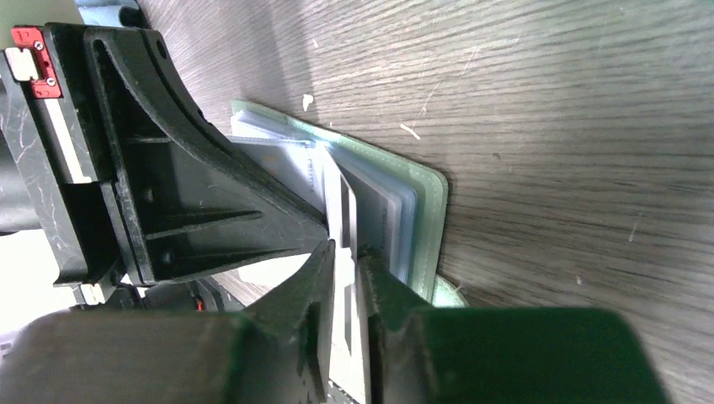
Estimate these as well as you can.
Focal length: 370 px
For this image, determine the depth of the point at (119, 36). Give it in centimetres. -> roughly 12.0 cm
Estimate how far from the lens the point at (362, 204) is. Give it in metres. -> roughly 0.137 m
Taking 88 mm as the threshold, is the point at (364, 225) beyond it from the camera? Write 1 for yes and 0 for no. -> 1
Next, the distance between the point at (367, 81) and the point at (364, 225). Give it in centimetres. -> roughly 5.5 cm
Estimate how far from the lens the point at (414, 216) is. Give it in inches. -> roughly 5.1 in
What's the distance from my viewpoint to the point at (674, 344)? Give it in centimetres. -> roughly 8.7 cm
